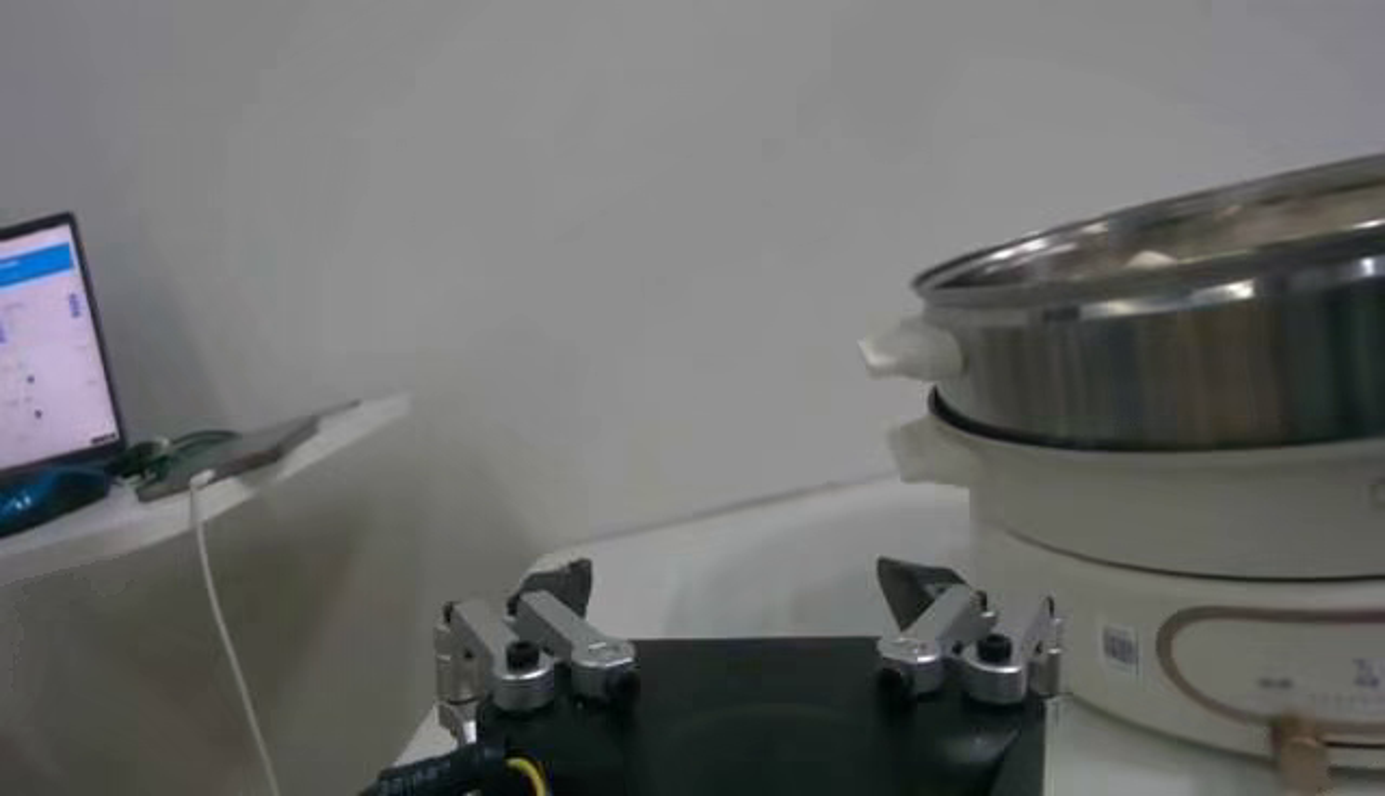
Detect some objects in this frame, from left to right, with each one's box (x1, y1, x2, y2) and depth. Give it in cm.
blue computer mouse: [0, 467, 113, 536], 44.2 cm
laptop: [0, 212, 126, 482], 68.0 cm
white electric steamer pot: [861, 156, 1385, 768], 26.9 cm

